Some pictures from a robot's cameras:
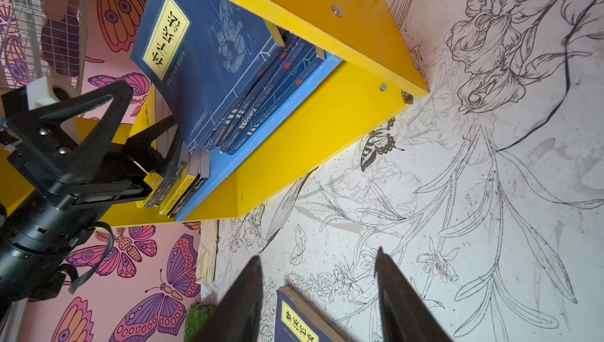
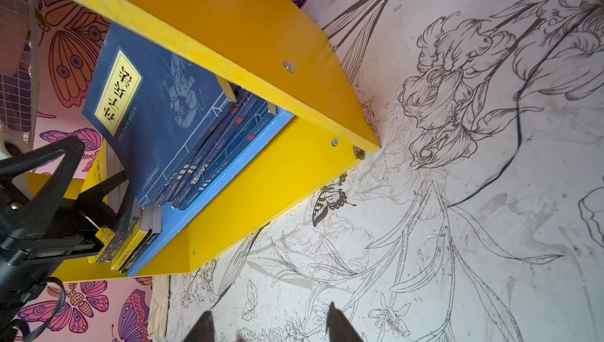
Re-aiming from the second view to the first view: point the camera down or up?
Down
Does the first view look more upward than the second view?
No
